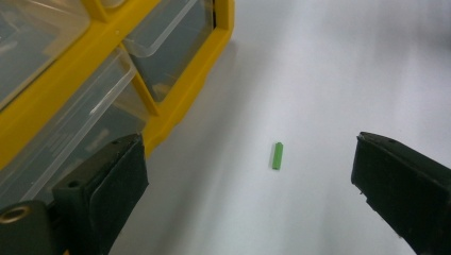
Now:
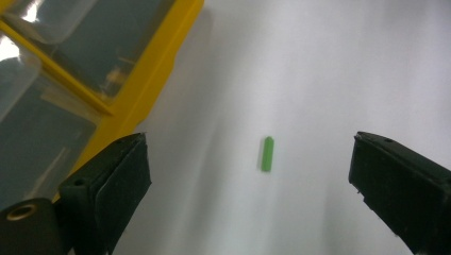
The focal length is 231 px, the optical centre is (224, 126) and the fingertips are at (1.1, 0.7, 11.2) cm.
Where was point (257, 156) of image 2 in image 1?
[268, 158]
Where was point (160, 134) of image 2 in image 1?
[191, 135]
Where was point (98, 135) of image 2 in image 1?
[146, 131]
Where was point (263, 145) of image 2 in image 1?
[274, 149]
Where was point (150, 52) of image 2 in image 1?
[188, 71]
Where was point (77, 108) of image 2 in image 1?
[137, 107]
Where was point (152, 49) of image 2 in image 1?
[189, 69]
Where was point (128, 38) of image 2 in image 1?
[174, 59]
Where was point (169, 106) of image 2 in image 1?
[199, 114]
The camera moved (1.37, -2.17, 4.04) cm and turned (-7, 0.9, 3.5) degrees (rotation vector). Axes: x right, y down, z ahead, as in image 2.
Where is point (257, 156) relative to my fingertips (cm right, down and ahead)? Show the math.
Match in image 1: (268, 158)
Lens distortion: small
With the camera's turn undone = (268, 158) rotated by (7, -0.9, -3.5) degrees = (265, 127)
Shift in y = 127 − 156 = -29 px
Pixels from centre = 127 − 126 = 1 px
Depth = (focal length × move down − pixels from centre × move ahead) ÷ shift = (231 × (-2.17) − 1 × 4.04) ÷ (-29) = (-501.27 − 4.04) ÷ (-29) = -505.31 ÷ (-29) = 17.4 cm
Right of the camera = (x − centre x) × depth ÷ focal length = (257 − 224) × 17.4 ÷ 231 = 2.5 cm
Down from the camera = (y − centre y) × depth ÷ focal length = (156 − 126) × 17.4 ÷ 231 = 2.3 cm
Offset = (right, down, depth) − fingertips = (2.5, 2.3, 17.4) − (1.1, 0.7, 11.2) = (1.4, 1.6, 6.2) cm
Between the fingers? no
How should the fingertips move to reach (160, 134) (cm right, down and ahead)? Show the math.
Match in image 1: (191, 135)
Lens distortion: small
With the camera's turn undone = (191, 135) rotated by (7, -0.9, -3.5) degrees = (187, 109)
Shift in x = 187 − 160 = 27 px
Pixels from centre = 187 − 224 = -37 px
Depth = (focal length × move right − pixels from centre × move ahead) ÷ shift = (231 × 1.37 − (-37) × 4.04) ÷ 27 = (316.47 − (-149.48)) ÷ 27 = 465.95 ÷ 27 = 17.3 cm
Right of the camera = (x − centre x) × depth ÷ focal length = (160 − 224) × 17.3 ÷ 231 = -4.8 cm
Down from the camera = (y − centre y) × depth ÷ focal length = (134 − 126) × 17.3 ÷ 231 = 0.6 cm
Offset = (right, down, depth) − fingertips = (-4.8, 0.6, 17.3) − (1.1, 0.7, 11.2) = (-5.9, -0.1, 6.1) cm
Between the fingers? no
